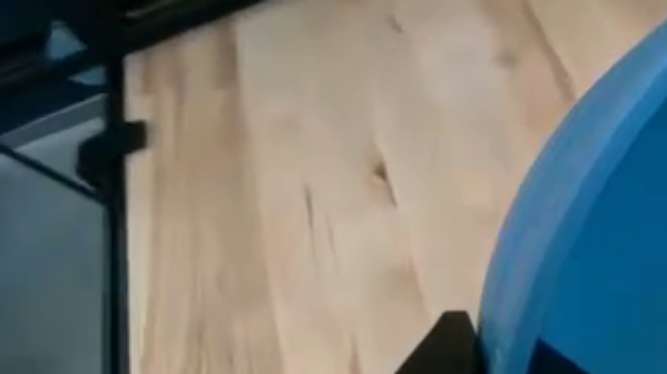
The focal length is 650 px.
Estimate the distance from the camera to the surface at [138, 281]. About 0.430 m from the camera.
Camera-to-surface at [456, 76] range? Around 0.432 m.
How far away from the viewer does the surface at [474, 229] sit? It's roughly 0.366 m from the lens.
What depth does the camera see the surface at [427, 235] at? About 0.375 m.
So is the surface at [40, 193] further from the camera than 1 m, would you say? Yes.
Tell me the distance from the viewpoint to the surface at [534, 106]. It's 0.398 m away.
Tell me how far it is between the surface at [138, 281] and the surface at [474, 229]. That's roughly 0.218 m.
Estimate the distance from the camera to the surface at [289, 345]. The camera is 0.368 m from the surface at [289, 345].
